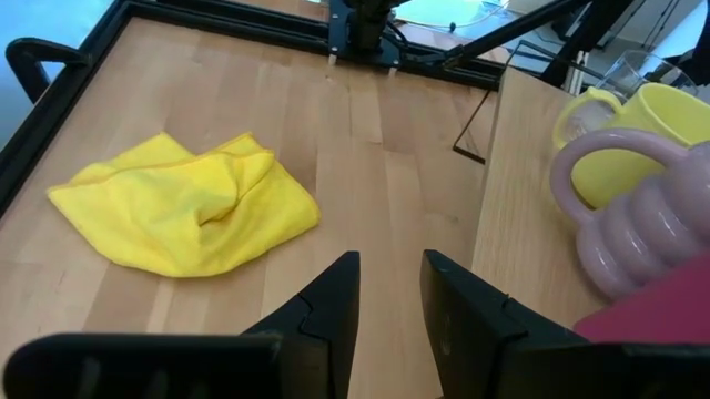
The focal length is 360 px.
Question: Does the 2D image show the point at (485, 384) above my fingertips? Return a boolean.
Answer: False.

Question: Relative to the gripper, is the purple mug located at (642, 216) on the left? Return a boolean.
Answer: false

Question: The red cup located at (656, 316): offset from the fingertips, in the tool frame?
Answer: In the end effector's own frame, reaching the red cup located at (656, 316) takes a move of 0.148 m right, 0.066 m down and 0.061 m forward.

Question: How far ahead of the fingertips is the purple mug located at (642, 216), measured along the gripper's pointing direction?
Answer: Around 0.115 m forward.

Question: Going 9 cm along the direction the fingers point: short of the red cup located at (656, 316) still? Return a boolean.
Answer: false

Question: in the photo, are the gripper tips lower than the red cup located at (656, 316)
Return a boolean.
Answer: False.

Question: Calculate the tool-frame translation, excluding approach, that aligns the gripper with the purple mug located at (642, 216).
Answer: To center the purple mug located at (642, 216) on the tool axis, the gripper moves 0.171 m right and 0.030 m down.

